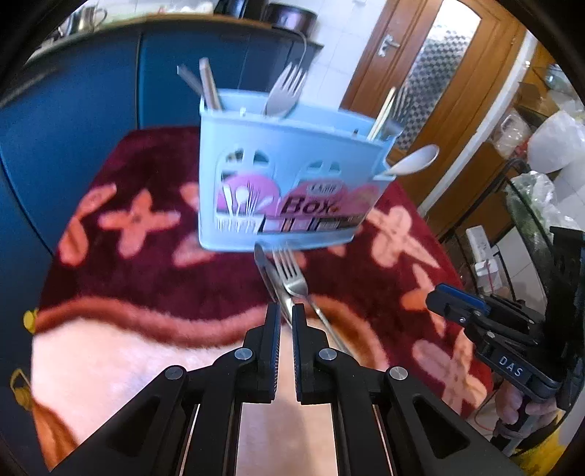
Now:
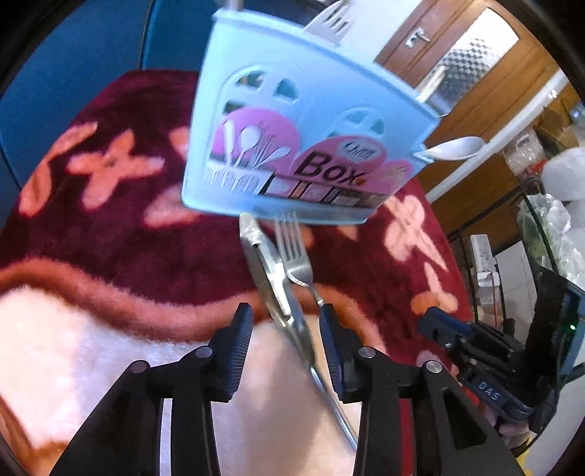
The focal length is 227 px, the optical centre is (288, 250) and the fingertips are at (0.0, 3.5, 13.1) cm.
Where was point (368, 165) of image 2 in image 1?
[336, 197]
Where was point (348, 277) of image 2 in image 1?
[339, 286]
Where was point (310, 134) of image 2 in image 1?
[284, 184]
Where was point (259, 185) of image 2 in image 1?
[256, 226]
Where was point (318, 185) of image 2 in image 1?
[301, 219]
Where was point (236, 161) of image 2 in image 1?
[236, 212]
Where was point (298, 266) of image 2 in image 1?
[294, 283]
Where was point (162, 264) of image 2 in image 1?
[192, 292]
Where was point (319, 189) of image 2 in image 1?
[303, 222]
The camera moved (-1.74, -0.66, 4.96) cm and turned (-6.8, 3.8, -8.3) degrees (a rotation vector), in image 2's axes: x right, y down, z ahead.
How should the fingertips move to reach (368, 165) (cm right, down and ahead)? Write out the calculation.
Same point in image 1: (336, 197)
Lens distortion: too large to triangulate
Depth ≈ 14.4 cm
Right of the camera ≈ 5.6 cm
Down from the camera ≈ -6.0 cm
Offset = (right, down, depth) − fingertips = (5.6, -6.0, 14.4) − (0.0, 3.5, 13.1) = (5.6, -9.5, 1.3) cm
Between the fingers? no
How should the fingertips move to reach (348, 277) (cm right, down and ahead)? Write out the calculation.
Same point in image 1: (339, 286)
Lens distortion: small
Without the rotation = (339, 286) rotated by (6.8, -3.8, 8.3) degrees = (319, 264)
Disparity in x = 319 − 348 = -29 px
Pixels from centre = 319 − 288 = 31 px
Depth = (focal length × move right − pixels from centre × move ahead) / disparity = (227 × (-1.74) − 31 × 4.96) / (-29) = (-394.98 − 153.76) / (-29) = -548.74 / (-29) = 18.9 cm
Right of the camera ≈ 5.2 cm
Down from the camera ≈ 2.3 cm
Offset = (right, down, depth) − fingertips = (5.2, 2.3, 18.9) − (0.0, 3.5, 13.1) = (5.2, -1.2, 5.8) cm
Between the fingers? no
